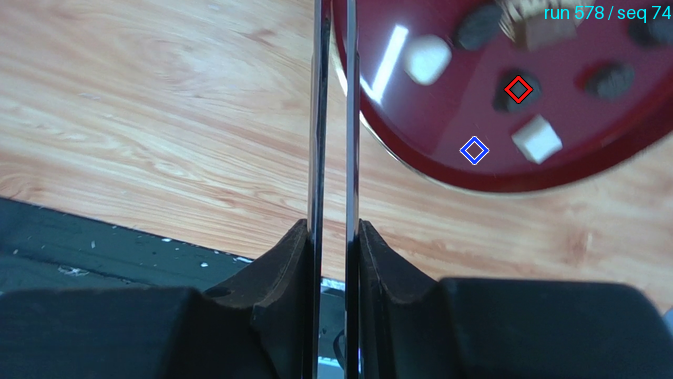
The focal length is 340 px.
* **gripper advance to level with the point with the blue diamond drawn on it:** 5 in
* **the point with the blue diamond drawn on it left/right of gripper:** Right
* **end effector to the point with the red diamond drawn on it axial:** 5 in
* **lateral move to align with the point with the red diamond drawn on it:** Right 5 in
